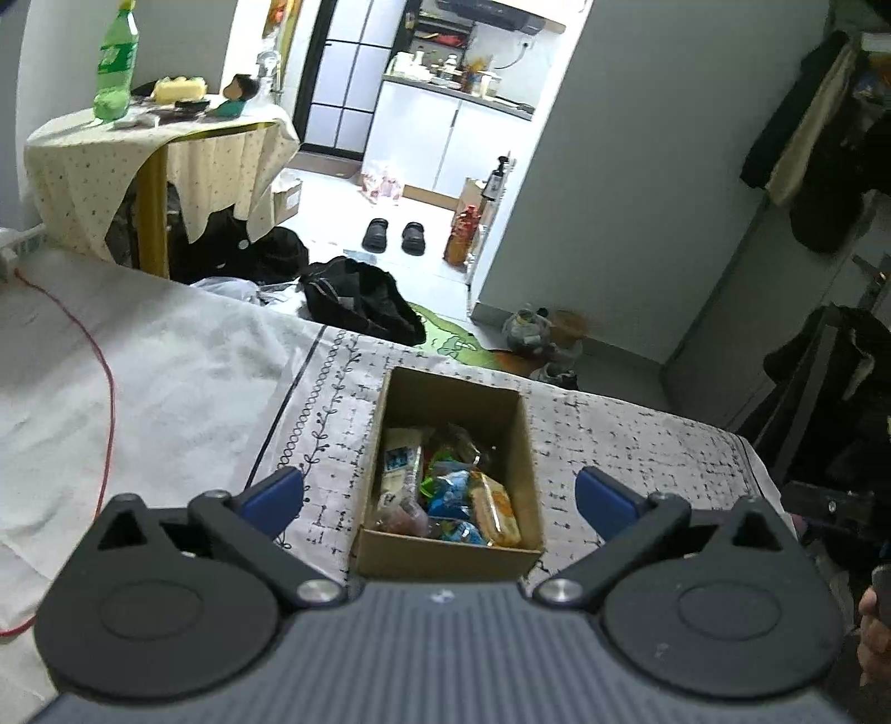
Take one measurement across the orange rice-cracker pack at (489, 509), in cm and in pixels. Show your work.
Actual span ≈ 4.0 cm
Opposite edges: (471, 516), (511, 503)
Span in the image = √((511 - 471)² + (516 - 503)²) = 42 px
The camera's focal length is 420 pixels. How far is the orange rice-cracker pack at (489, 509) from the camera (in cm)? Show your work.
Depth = focal length · actual span / span in the image = 420 · 4.0 / 42 = 40.0 cm
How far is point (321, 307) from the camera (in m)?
1.09
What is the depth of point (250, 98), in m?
0.58
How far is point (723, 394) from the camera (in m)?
1.28
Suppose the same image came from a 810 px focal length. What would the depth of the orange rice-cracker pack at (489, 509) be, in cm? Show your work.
Depth = focal length · actual span / span in the image = 810 · 4.0 / 42 = 77.1 cm
